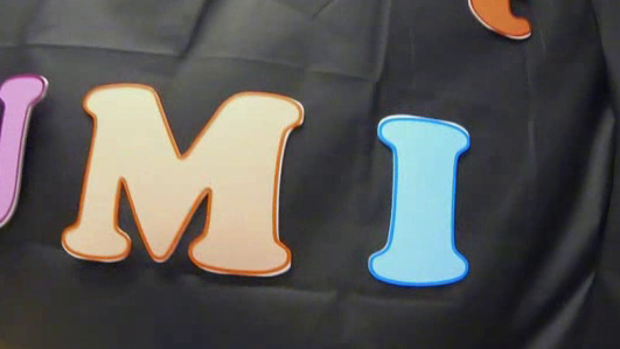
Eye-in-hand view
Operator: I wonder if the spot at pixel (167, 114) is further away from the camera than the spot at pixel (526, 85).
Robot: no
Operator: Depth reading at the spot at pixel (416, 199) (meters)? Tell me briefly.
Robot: Depth: 0.570 m.
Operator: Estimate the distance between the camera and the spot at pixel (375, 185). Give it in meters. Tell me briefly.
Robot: 0.572 m from the camera.
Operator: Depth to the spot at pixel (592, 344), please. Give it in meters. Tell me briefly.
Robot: Estimated at 0.542 m.
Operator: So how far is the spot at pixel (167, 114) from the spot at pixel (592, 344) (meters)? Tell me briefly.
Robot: Somewhere around 0.965 m.
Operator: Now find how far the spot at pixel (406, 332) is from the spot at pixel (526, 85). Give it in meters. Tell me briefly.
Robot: Around 0.597 m, point to point.
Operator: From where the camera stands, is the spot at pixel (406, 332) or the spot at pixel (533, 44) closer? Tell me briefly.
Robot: The spot at pixel (406, 332), it seems.
